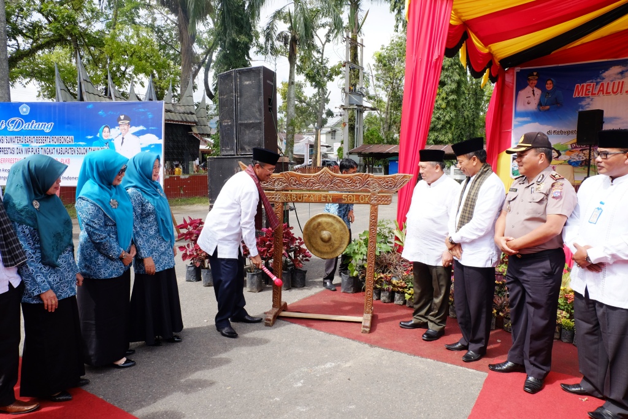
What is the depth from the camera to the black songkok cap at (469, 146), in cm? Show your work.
Edges: (453, 150), (483, 142)
Real size parallel to the image plane: about 24.9 cm
Size in the image = sqrt((483 - 453)^2 + (150 - 142)^2) = 31 px
Focal length: about 420 px
Depth = focal length * real size / size in the image = 420 * 24.9 / 31 = 337.4 cm
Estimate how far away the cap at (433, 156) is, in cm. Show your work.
Edges: (419, 154), (444, 154)
Real size parallel to the image plane: about 23.2 cm
Size in the image = 444 - 419 = 25 px
Depth = focal length * real size / size in the image = 420 * 23.2 / 25 = 389.8 cm
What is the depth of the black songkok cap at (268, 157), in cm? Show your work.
Edges: (252, 152), (278, 159)
Real size parallel to the image plane: about 24.5 cm
Size in the image = sqrt((278 - 252)^2 + (159 - 152)^2) = 27 px
Depth = focal length * real size / size in the image = 420 * 24.5 / 27 = 381.1 cm
